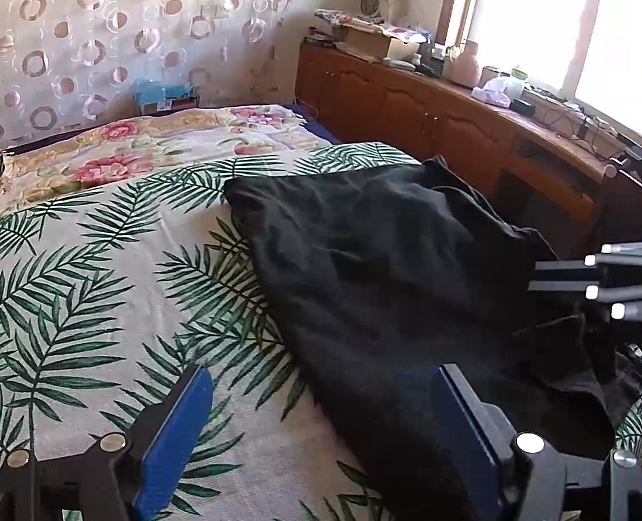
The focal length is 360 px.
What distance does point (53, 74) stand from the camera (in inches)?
47.98

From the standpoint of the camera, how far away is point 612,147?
99.2 centimetres

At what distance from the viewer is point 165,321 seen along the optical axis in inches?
8.12

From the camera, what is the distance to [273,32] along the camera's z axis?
5.712ft

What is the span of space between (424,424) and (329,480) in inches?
2.15

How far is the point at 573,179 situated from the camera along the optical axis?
0.972 m

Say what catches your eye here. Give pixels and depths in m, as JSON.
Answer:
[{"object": "black garment", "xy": [388, 286], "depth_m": 0.239}, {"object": "wooden cabinet", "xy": [446, 122], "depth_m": 1.303}, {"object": "floral quilt", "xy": [167, 146], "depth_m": 1.009}, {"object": "palm-leaf bedsheet", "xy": [97, 297], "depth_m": 0.210}]

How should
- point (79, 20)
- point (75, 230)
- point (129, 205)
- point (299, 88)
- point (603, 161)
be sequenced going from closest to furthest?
point (75, 230)
point (129, 205)
point (603, 161)
point (79, 20)
point (299, 88)

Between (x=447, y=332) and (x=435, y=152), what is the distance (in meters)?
1.326

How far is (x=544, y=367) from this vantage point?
0.202m

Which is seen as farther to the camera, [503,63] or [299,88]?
[299,88]

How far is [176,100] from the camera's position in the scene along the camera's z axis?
5.161 ft

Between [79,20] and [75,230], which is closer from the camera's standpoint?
[75,230]

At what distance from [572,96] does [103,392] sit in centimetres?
178.8

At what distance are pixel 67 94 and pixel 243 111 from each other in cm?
100.2

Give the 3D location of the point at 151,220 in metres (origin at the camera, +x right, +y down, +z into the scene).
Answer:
(-0.145, -0.035, 0.282)

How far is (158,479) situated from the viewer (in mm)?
66

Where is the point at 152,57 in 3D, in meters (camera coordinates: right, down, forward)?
(-0.869, -1.066, 1.498)
